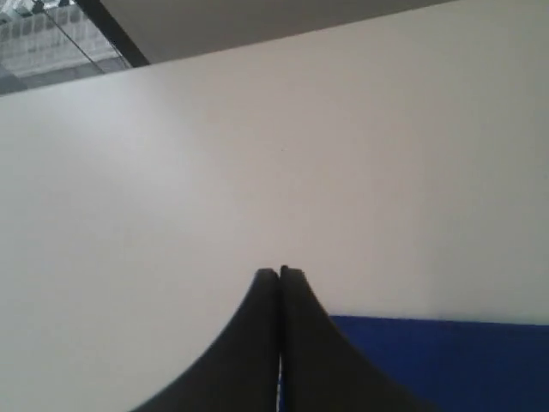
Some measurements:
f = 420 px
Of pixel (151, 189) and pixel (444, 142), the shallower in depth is pixel (444, 142).
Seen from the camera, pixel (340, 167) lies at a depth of 29.3 centimetres.
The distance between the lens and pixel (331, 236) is 27.1 centimetres.
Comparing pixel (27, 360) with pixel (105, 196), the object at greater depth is pixel (105, 196).
